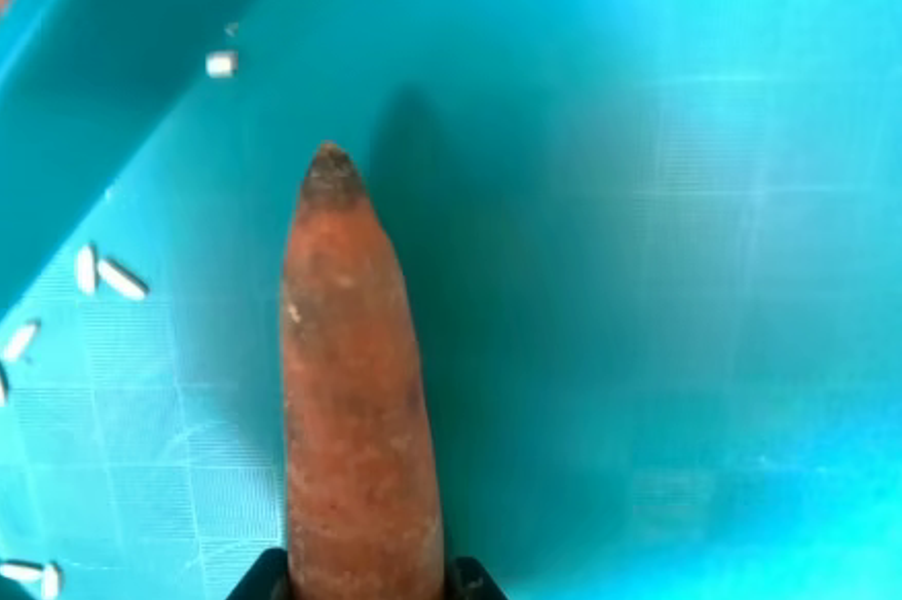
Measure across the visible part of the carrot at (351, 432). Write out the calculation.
Actual size ≈ 1.7 cm
Edge pixels: (286, 435), (428, 429)
Size in pixels = √((428 − 286)² + (435 − 429)²) = 142 px
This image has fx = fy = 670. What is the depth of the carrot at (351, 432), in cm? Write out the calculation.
Depth = focal length × actual size / size in pixels = 670 × 1.7 / 142 = 8.0 cm
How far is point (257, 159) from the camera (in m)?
0.083
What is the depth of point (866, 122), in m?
0.078
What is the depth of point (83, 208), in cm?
8.5
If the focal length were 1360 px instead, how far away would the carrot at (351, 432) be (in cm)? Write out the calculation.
Depth = focal length × actual size / size in pixels = 1360 × 1.7 / 142 = 16.3 cm
